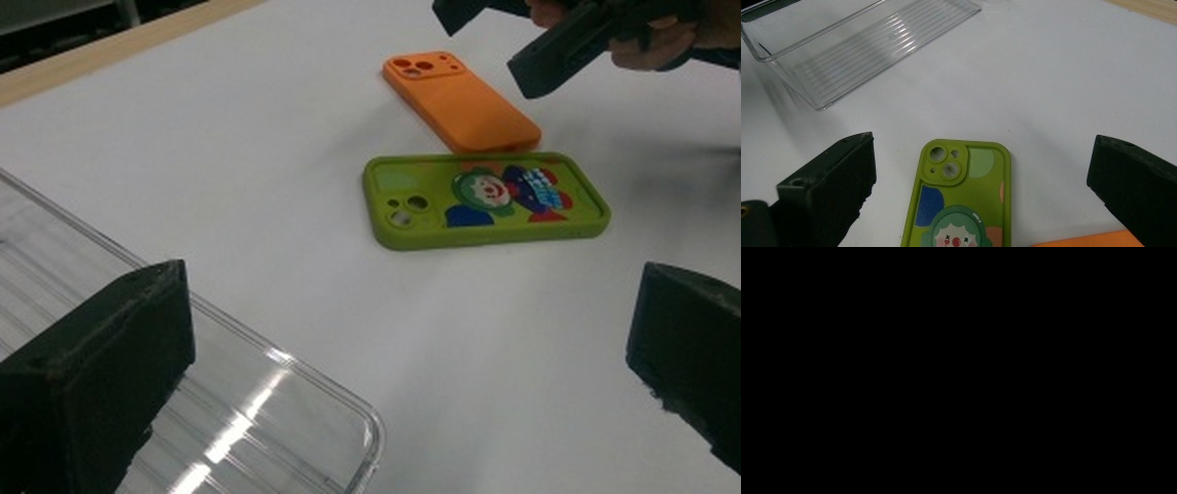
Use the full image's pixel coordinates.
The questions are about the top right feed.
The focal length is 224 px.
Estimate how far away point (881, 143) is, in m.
0.216
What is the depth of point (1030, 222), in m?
0.166
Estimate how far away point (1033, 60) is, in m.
0.254
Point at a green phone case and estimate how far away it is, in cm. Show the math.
Location: (960, 200)
Opposite edges: (912, 193), (1010, 193)
Size in the image = 1010 - 912 = 98 px
Physical size ≈ 7.5 cm
Depth = focal length · physical size / size in the image = 224 · 7.5 / 98 = 17.1 cm
